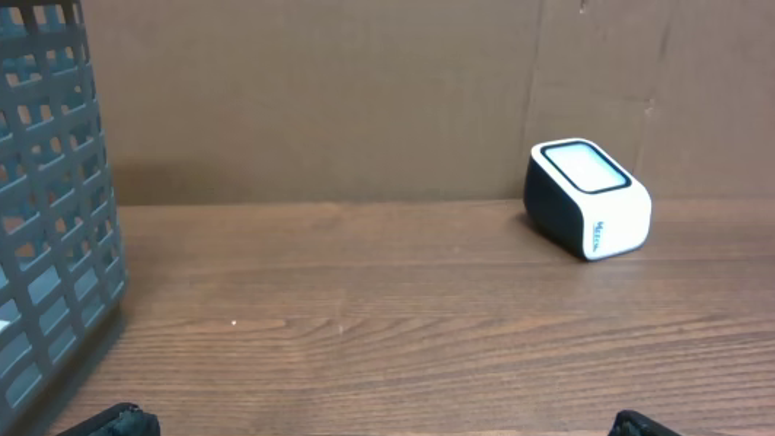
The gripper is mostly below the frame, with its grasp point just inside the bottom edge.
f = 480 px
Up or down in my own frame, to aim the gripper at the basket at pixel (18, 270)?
down

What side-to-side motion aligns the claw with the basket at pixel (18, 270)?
194 millimeters left

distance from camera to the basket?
roughly 254 millimeters

